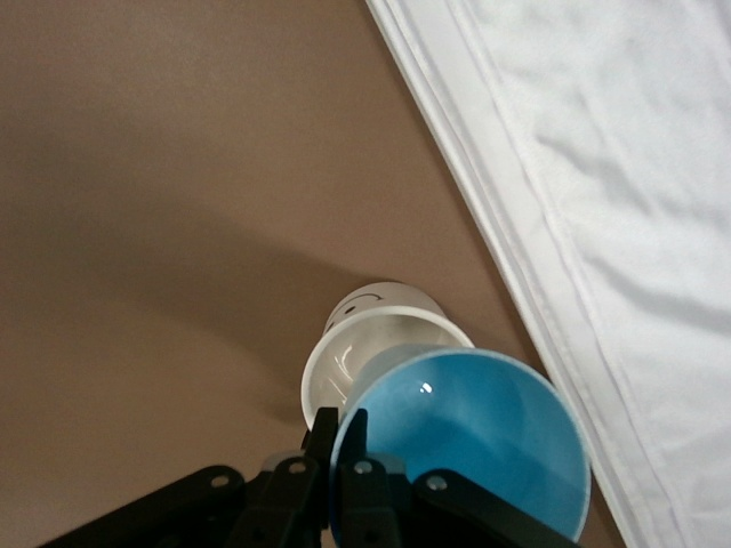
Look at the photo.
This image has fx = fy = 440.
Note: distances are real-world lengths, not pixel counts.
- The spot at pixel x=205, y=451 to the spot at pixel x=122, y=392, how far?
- About 7.2 cm
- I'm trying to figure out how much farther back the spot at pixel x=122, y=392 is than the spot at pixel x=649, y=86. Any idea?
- About 5.3 cm
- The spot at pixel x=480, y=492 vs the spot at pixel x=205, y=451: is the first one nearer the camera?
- Yes
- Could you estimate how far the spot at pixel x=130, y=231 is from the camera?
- About 28.8 cm
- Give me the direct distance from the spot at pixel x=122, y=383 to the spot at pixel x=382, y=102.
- About 25.9 cm
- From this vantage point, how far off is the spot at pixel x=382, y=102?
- About 27.0 cm
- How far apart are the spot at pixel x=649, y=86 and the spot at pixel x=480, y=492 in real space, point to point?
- About 26.2 cm
